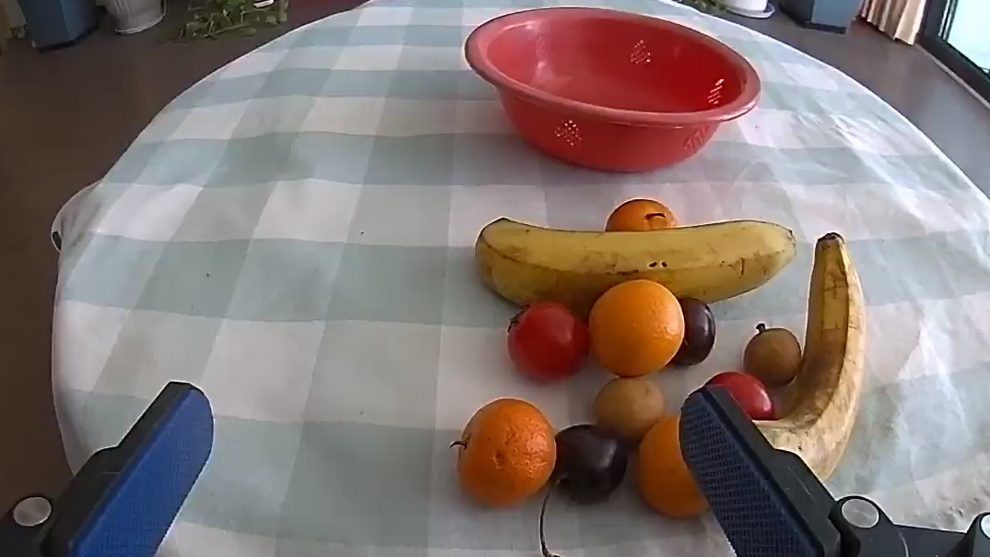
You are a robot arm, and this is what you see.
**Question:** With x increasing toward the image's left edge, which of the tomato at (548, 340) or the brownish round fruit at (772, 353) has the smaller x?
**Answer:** the brownish round fruit

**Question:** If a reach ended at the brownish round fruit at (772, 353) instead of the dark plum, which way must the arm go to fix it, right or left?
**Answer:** left

